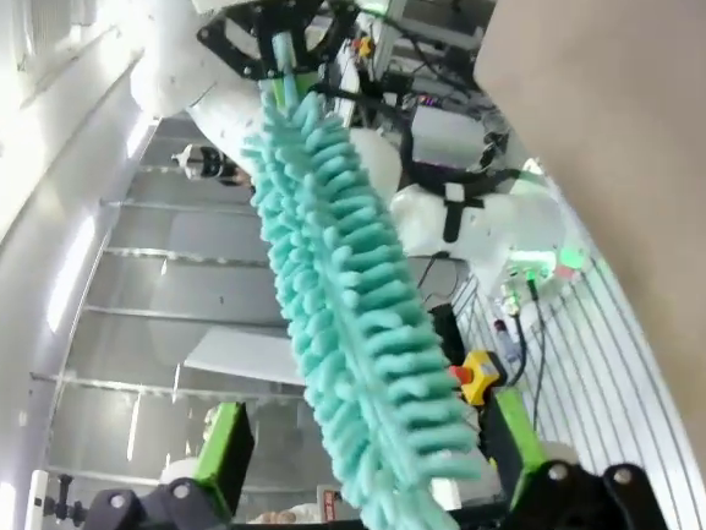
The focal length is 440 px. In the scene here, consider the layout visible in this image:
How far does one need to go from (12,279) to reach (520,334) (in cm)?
255.9

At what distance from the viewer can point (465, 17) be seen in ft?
6.107

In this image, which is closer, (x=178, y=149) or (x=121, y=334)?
(x=121, y=334)

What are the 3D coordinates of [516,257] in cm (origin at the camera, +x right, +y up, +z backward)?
(24.9, 1.3, -63.7)

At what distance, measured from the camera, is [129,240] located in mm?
3216

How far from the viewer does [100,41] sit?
2.546 meters

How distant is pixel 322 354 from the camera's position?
201 millimetres

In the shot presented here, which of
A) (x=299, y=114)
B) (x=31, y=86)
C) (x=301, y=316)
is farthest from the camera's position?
(x=31, y=86)

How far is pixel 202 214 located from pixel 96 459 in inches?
87.04

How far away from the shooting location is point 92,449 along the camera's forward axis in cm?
215.9

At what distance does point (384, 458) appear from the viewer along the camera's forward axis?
0.172m

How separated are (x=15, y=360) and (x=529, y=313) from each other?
2.674m

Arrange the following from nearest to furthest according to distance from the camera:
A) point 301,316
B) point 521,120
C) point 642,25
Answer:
1. point 301,316
2. point 642,25
3. point 521,120

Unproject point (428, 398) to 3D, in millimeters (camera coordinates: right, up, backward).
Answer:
(32, -56, -178)

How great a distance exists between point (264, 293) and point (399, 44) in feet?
7.049

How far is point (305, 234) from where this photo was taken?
0.234m

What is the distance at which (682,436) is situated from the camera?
1.245 feet

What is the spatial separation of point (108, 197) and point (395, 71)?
2.772 meters

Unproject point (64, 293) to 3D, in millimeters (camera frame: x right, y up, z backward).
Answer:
(-2073, -183, -2680)

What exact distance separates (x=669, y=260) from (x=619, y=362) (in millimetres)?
254

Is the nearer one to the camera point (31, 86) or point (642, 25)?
point (642, 25)

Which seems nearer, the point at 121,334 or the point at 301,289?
the point at 301,289

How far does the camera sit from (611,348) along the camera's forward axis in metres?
0.524
